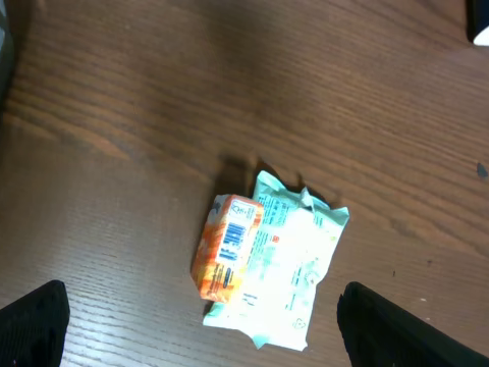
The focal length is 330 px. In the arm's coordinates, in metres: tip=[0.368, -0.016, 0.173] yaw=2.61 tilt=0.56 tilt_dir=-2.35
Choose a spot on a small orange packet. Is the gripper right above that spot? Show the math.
Small orange packet: at (235, 214)
Going straight down, the gripper lands at: (165, 242)
Gap right in the picture ~ 0.046 m
Gap up in the picture ~ 0.025 m
Picture right, in the arm's axes = (cos(yaw), sin(yaw)) = (cos(2.61), sin(2.61)) = (-0.862, 0.507)
Picture up, in the arm's axes = (-sin(yaw), cos(yaw)) = (-0.507, -0.862)
Move = gap right * picture right + gap up * picture up = 0.046 * (-0.862, 0.507) + 0.025 * (-0.507, -0.862) = (-0.052, 0.002) m
Goal = tip + move = (0.368, -0.016) + (-0.052, 0.002) = (0.316, -0.014) m
Distance to move = sqrt((-0.052)**2 + 0.002**2) = 0.052 m
Lined up (within 0.02 m)? 0.052 >= 0.02, so no
